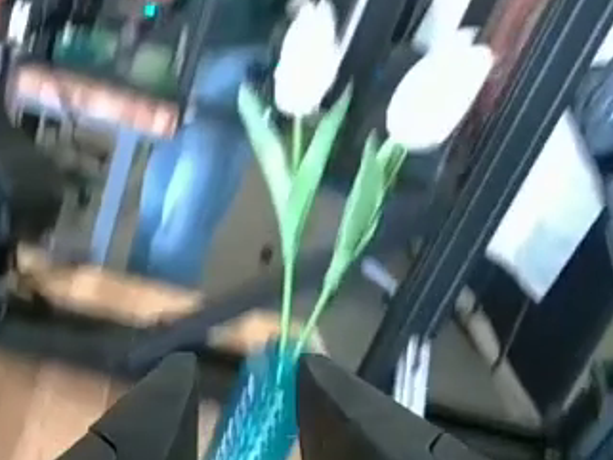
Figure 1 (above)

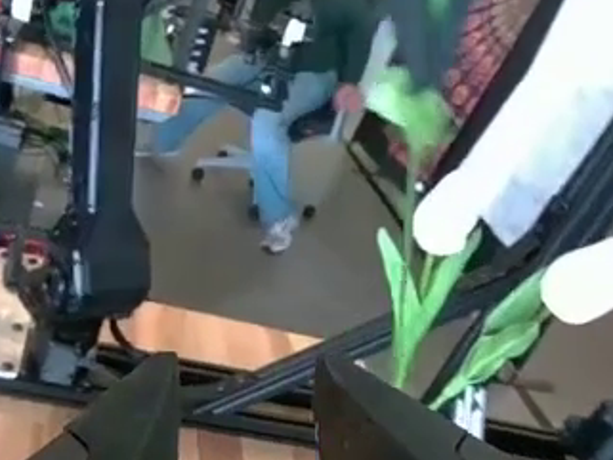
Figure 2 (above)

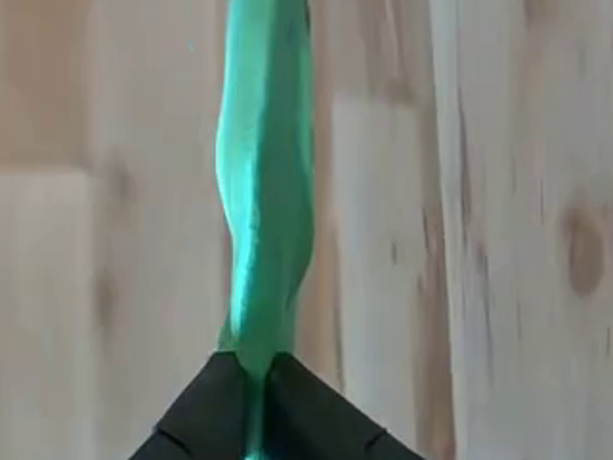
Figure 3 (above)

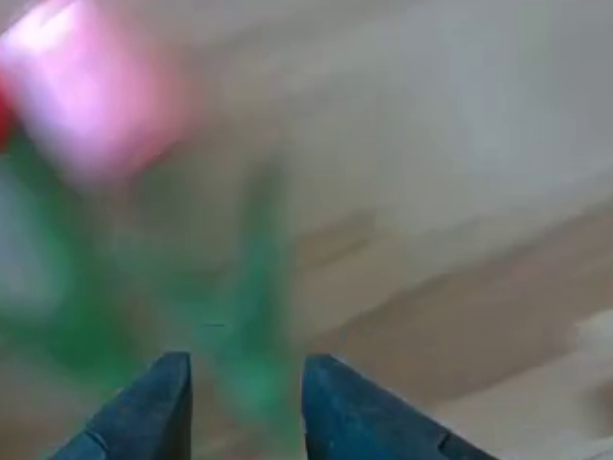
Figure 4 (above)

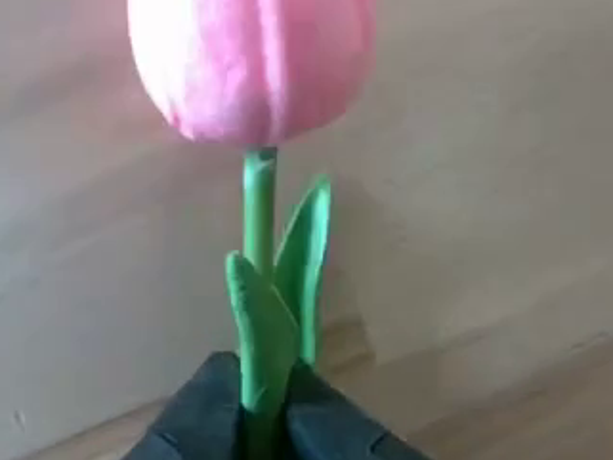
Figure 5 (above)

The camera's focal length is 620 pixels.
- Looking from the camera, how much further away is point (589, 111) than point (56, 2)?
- 0.9 in.
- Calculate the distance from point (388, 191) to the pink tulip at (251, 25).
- 2.0 in.
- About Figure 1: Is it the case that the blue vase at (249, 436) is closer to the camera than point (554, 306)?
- Yes.
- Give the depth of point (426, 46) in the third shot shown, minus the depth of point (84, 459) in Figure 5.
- 5.9 in.
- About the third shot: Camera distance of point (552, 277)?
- 10.4 in.
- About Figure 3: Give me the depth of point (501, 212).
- 10.2 in.
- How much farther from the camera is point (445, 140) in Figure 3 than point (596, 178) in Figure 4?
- 1.9 in.
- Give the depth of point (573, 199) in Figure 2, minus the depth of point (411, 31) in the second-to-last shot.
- 13.2 in.
